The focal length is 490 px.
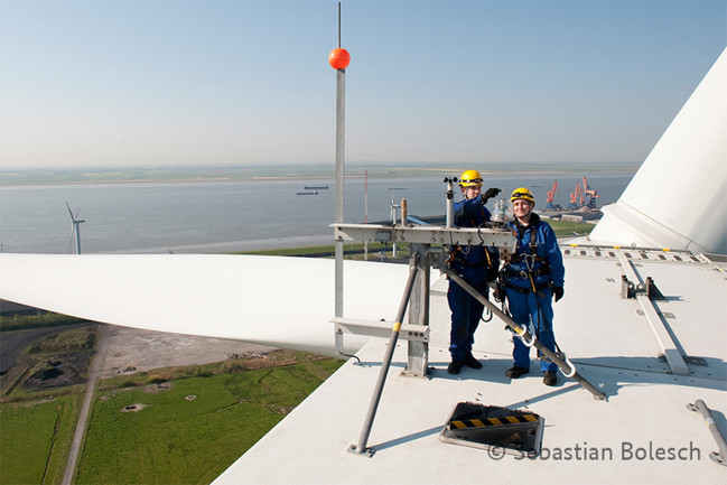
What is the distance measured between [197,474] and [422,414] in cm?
1439

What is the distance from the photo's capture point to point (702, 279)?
315 inches

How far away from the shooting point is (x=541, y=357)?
14.1ft

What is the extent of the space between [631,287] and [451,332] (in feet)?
12.5

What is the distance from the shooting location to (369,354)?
479 centimetres

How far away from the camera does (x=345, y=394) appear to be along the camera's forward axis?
12.9 feet

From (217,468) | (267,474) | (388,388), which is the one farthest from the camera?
(217,468)

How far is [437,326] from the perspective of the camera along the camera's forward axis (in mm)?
5574

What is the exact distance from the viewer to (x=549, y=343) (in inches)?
179

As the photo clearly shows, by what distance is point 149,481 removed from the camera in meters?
15.6

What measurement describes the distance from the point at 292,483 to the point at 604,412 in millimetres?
2391

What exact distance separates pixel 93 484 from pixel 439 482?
16388mm

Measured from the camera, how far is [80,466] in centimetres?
1625

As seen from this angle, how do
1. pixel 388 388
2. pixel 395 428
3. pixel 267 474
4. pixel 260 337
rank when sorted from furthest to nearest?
pixel 260 337, pixel 388 388, pixel 395 428, pixel 267 474

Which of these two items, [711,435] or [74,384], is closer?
[711,435]

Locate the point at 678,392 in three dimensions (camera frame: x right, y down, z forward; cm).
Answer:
(259, 123, 407)

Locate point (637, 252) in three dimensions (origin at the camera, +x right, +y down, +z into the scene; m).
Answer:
(5.47, 0.20, 9.87)

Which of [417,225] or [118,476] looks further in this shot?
[118,476]

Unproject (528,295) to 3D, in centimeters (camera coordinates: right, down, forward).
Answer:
(154, 49, 462)

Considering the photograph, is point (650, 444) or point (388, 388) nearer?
point (650, 444)

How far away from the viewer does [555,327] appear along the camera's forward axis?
19.1 ft

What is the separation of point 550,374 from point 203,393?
20.3 meters

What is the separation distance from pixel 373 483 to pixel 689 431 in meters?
2.28
